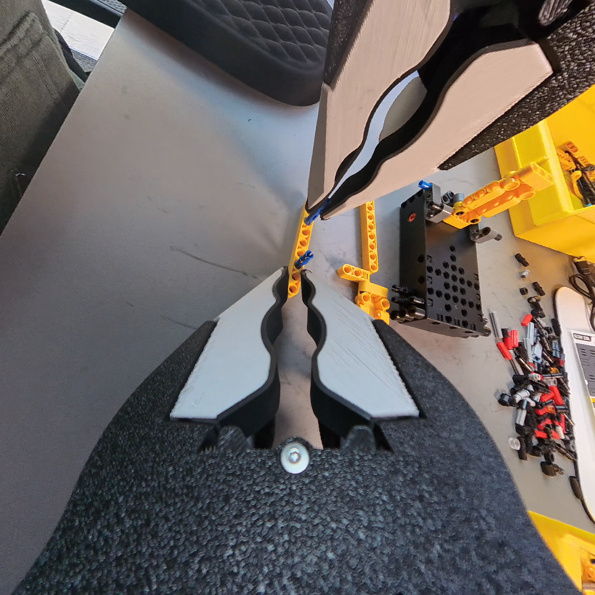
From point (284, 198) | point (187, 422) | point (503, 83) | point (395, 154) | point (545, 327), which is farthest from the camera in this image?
point (545, 327)

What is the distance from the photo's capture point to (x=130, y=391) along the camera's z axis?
0.368 feet

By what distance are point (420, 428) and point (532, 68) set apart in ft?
0.386

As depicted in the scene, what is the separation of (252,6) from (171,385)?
0.803 feet

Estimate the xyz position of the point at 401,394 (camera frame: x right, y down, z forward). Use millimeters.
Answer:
(29, 27, 69)

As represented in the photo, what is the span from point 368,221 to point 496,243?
6.68 inches

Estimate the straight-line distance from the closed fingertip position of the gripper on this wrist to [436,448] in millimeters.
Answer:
112

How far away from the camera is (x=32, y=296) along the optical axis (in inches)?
4.21

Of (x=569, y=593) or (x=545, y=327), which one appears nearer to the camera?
(x=569, y=593)

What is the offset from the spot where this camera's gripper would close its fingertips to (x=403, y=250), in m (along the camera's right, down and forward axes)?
(0.083, -0.022, 0.043)

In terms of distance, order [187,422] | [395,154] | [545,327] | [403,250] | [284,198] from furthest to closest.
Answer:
[545,327] > [403,250] > [284,198] > [395,154] > [187,422]

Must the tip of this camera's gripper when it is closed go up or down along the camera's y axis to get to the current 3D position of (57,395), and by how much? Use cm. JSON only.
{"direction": "down", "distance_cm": 5.5}

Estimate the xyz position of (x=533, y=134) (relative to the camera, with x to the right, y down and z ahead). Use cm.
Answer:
(23.8, -16.5, 25.2)

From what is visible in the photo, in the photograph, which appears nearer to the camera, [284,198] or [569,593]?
[569,593]

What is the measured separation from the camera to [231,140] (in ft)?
0.540

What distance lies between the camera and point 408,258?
0.189 metres

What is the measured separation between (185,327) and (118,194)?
78 millimetres

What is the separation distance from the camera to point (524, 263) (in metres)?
0.263

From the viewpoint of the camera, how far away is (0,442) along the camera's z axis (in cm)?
9.3

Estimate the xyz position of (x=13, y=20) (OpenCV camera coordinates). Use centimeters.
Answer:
(-11.8, -11.5, 10.4)

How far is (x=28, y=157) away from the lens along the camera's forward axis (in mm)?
121

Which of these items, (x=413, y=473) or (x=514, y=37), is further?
(x=514, y=37)

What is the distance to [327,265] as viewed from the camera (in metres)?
0.170

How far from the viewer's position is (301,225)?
0.533 ft

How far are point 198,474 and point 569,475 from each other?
1.064 feet

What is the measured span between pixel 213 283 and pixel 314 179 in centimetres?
7.8

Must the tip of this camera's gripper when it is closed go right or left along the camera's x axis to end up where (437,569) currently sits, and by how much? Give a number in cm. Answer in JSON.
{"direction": "right", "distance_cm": 2.2}
